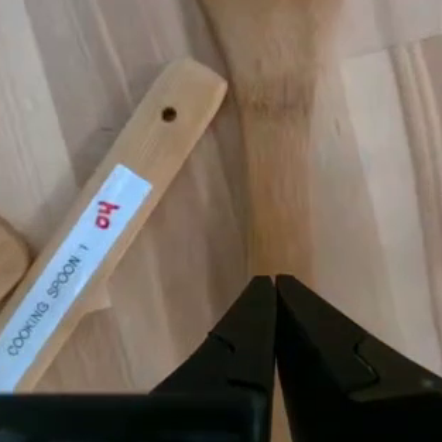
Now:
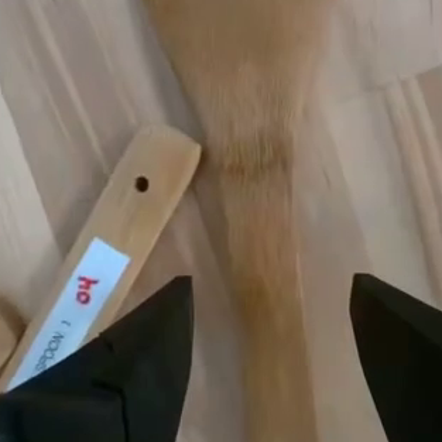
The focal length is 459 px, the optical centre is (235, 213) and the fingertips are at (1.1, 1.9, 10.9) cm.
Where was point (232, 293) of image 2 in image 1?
[245, 225]
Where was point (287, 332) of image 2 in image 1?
[297, 261]
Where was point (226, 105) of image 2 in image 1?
[256, 45]
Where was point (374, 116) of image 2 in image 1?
[381, 73]
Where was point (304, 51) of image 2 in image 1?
[329, 4]
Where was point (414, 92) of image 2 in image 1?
[417, 55]
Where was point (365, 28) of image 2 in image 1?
out of view
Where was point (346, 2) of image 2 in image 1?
out of view
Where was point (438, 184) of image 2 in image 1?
[433, 139]
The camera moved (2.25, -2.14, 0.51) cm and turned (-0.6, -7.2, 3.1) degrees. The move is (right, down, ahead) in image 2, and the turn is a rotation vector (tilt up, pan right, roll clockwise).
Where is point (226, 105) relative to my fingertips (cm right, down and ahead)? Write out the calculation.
Match in image 1: (256, 45)
Lens distortion: small
Without the rotation = (256, 45) rotated by (0.6, 7.2, -3.1) degrees = (305, 35)
Disparity in x = 305 − 226 = 79 px
Pixels from centre = 305 − 235 = 70 px
Depth = (focal length × move right − pixels from centre × move ahead) ÷ disparity = (459 × 2.25 − 70 × 0.51) ÷ 79 = (1032.75 − 35.7) ÷ 79 = 997.05 ÷ 79 = 12.6 cm
Right of the camera = (x − centre x) × depth ÷ focal length = (226 − 235) × 12.6 ÷ 459 = -0.2 cm
Down from the camera = (y − centre y) × depth ÷ focal length = (105 − 213) × 12.6 ÷ 459 = -3.0 cm
Offset = (right, down, depth) − fingertips = (-0.2, -3.0, 12.6) − (1.1, 1.9, 10.9) = (-1.3, -4.9, 1.7) cm
Would closing now pinch that exact spot? no
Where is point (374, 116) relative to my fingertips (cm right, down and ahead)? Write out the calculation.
Match in image 1: (381, 73)
Lens distortion: small
Without the rotation = (381, 73) rotated by (0.6, 7.2, -3.1) degrees = (440, 51)
Disparity in x = 440 − 374 = 66 px
Pixels from centre = 440 − 235 = 205 px
Depth = (focal length × move right − pixels from centre × move ahead) ÷ disparity = (459 × 2.25 − 205 × 0.51) ÷ 66 = (1032.75 − 104.55) ÷ 66 = 928.2 ÷ 66 = 14.1 cm
Right of the camera = (x − centre x) × depth ÷ focal length = (374 − 235) × 14.1 ÷ 459 = 4.3 cm
Down from the camera = (y − centre y) × depth ÷ focal length = (116 − 213) × 14.1 ÷ 459 = -3.0 cm
Offset = (right, down, depth) − fingertips = (4.3, -3.0, 14.1) − (1.1, 1.9, 10.9) = (3.2, -4.9, 3.2) cm
Would closing now pinch that exact spot? no
